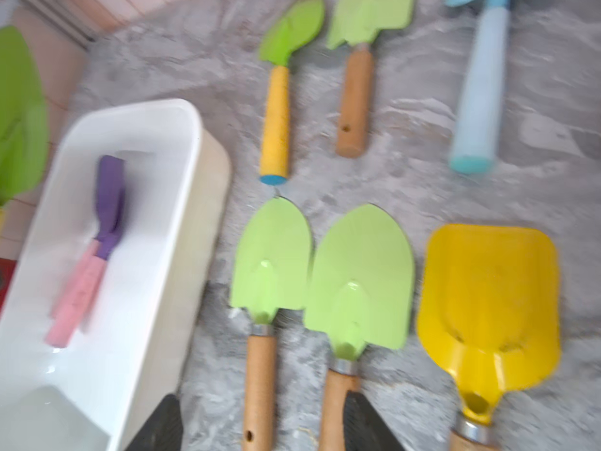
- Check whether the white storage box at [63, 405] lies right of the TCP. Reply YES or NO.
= NO
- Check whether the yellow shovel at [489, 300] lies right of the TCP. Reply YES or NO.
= YES
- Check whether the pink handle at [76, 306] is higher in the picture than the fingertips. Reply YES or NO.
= YES
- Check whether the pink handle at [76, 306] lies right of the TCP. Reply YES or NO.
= NO
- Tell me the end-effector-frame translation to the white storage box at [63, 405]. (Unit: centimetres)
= left by 23.6, down by 25.2 and forward by 18.6
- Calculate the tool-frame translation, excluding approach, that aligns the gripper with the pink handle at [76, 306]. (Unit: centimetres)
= left by 21.9 and down by 15.5
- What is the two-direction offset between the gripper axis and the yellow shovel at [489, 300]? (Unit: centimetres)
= right by 12.4 and down by 2.7
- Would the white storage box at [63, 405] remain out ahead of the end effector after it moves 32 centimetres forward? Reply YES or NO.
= NO
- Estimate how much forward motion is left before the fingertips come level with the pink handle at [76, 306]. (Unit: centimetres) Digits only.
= 23.1
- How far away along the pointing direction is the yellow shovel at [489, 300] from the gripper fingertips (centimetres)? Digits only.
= 8.3
